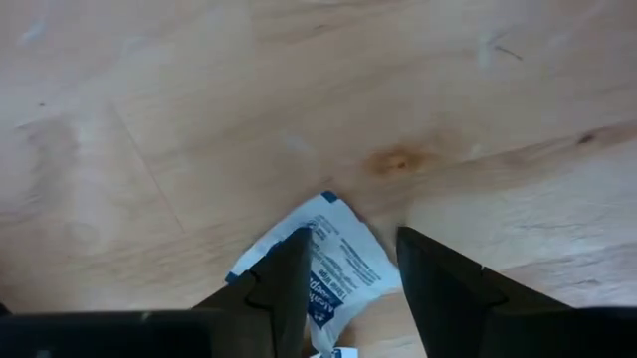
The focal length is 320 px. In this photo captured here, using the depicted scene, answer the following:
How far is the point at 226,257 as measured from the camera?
0.10 metres

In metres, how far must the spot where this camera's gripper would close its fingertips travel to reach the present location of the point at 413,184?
0.03

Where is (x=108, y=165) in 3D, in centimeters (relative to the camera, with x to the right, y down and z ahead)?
(-5.9, -0.4, 8.9)

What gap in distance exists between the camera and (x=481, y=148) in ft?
0.29

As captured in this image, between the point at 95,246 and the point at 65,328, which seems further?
the point at 95,246

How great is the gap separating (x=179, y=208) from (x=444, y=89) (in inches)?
3.21

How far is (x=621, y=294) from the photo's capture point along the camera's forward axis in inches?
4.65

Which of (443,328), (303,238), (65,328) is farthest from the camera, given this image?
(303,238)

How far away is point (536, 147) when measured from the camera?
0.09 metres

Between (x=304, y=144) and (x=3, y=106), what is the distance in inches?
3.02

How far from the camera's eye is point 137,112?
83 mm

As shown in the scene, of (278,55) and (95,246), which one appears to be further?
(95,246)

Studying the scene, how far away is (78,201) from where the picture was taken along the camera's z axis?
0.09 meters

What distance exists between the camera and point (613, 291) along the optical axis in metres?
0.12

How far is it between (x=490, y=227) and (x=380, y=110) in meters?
0.05

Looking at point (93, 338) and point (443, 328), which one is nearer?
point (93, 338)

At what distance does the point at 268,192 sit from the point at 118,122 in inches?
1.70

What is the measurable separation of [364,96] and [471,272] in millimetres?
49

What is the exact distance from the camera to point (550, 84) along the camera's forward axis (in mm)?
82

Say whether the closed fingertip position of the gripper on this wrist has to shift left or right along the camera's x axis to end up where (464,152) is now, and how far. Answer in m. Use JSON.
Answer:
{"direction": "right", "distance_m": 0.030}

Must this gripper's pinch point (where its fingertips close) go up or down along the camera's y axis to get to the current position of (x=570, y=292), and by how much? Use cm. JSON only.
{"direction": "down", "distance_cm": 2.2}

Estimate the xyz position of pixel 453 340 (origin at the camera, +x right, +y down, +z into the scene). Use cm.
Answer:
(2.9, 3.5, 7.0)

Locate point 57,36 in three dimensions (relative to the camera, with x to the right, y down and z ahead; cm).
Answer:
(-6.1, -3.4, 7.4)

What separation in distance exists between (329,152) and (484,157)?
0.144 feet

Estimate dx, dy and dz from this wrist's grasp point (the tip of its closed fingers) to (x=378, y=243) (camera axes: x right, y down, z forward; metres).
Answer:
(0.008, 0.001, -0.006)

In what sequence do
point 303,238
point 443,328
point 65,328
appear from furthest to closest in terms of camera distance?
point 303,238 → point 443,328 → point 65,328

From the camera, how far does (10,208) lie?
0.09m
